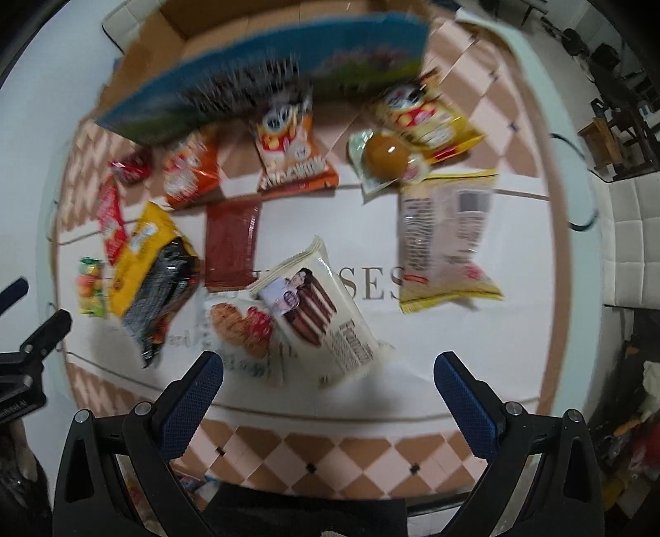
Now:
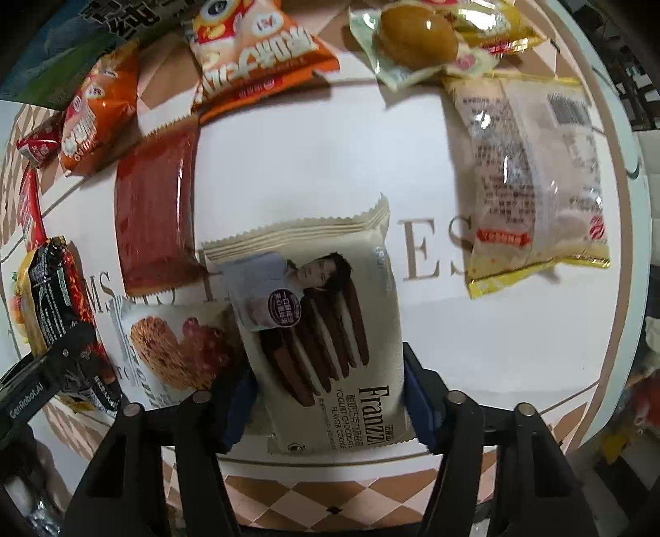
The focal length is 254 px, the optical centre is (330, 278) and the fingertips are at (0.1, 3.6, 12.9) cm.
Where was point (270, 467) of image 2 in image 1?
[271, 418]
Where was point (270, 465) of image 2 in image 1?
[272, 415]
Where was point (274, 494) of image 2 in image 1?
[269, 445]
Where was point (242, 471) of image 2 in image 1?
[251, 420]
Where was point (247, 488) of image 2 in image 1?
[250, 439]
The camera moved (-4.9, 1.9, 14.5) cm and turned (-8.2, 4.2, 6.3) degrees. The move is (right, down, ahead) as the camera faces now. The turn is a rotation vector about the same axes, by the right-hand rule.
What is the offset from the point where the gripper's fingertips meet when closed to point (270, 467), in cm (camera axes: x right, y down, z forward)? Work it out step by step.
Match in image 1: (271, 418)
Lens distortion: too large to triangulate
Estimated depth: about 14.0 cm
Right of the camera: about -4.3 cm
Down from the camera: about 13.4 cm
Offset = (right, down, depth) - fingertips = (-4.3, 13.4, 14.0) - (0.1, 3.6, 12.9) = (-4.4, 9.8, 1.1) cm
Between the fingers? no
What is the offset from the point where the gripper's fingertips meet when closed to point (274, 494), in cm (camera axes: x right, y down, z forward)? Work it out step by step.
Match in image 1: (269, 445)
Lens distortion: too large to triangulate
Estimated depth: about 14.5 cm
Right of the camera: about -4.5 cm
Down from the camera: about 17.3 cm
Offset = (right, down, depth) - fingertips = (-4.5, 17.3, 14.5) - (0.1, 3.6, 12.9) = (-4.6, 13.7, 1.6) cm
Between the fingers? no
